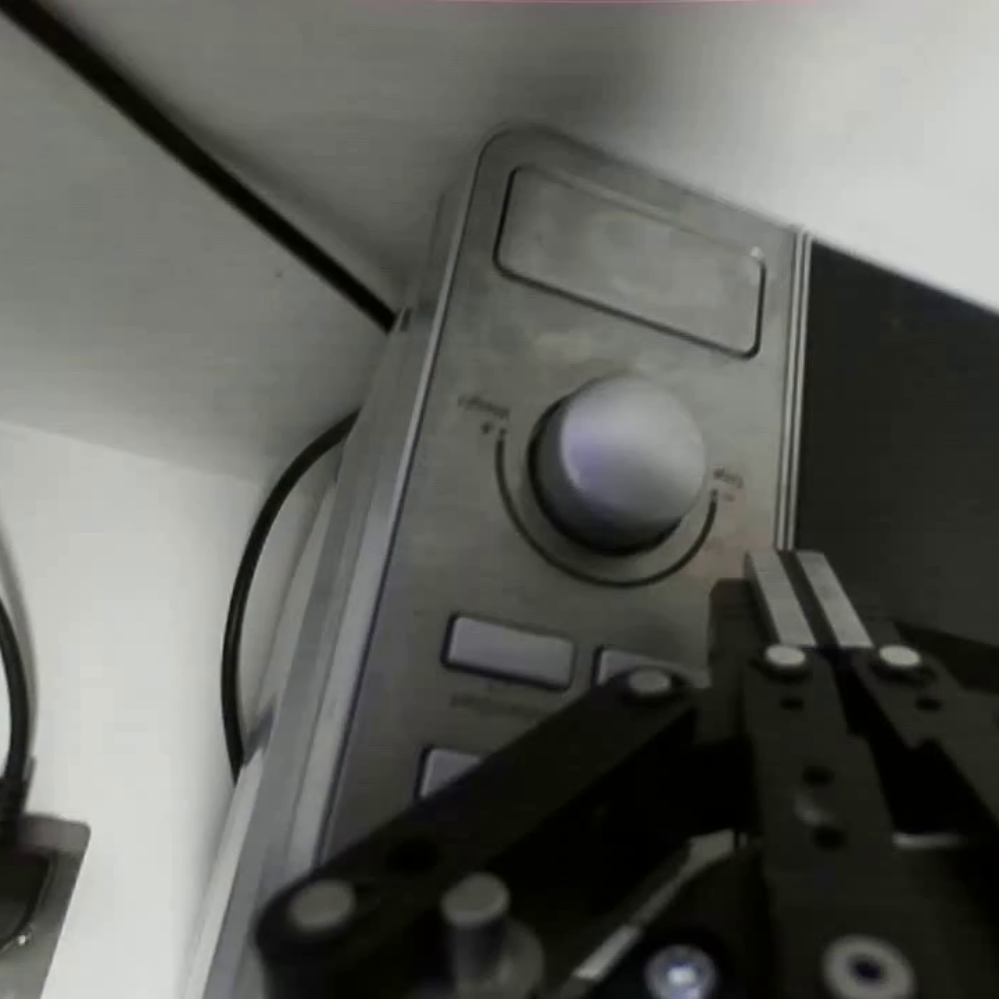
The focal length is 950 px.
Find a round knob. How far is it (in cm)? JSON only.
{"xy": [622, 458], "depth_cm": 17.0}
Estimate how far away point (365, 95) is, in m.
0.217
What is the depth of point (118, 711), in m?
0.411
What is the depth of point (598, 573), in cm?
17.3
